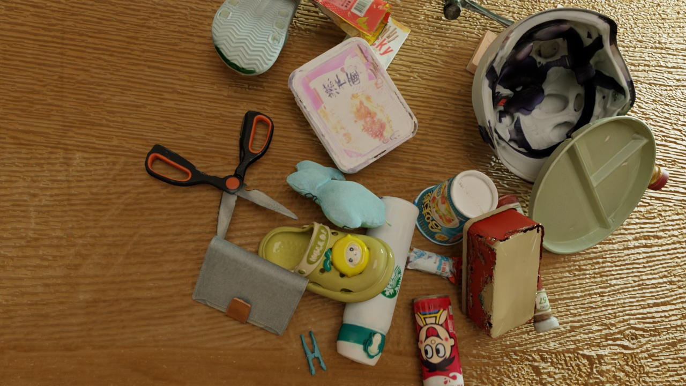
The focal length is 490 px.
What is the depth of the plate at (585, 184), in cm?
74.2
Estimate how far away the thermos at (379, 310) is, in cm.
67.1
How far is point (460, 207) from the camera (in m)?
0.66
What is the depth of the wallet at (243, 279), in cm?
62.1
